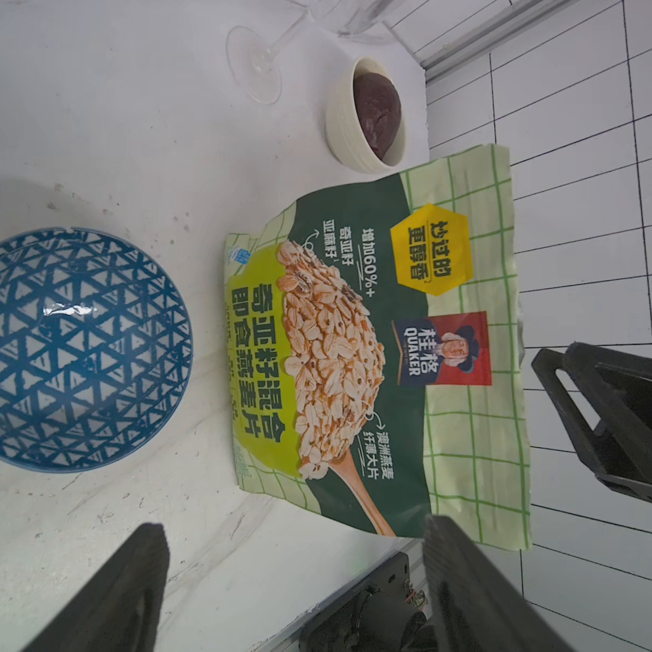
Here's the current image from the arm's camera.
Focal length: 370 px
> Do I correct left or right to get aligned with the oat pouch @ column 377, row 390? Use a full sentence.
In the photo, the oat pouch @ column 377, row 390 is found to the right of the gripper.
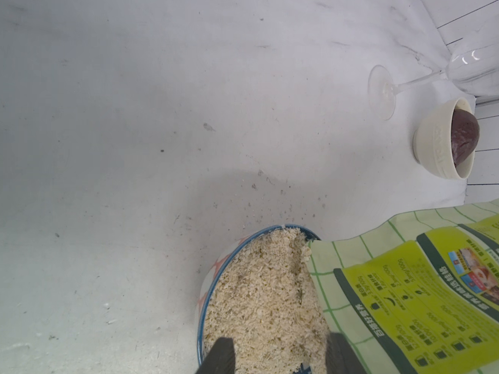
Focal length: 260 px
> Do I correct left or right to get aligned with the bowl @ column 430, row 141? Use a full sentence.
In the photo, the bowl @ column 430, row 141 is found to the right of the gripper.
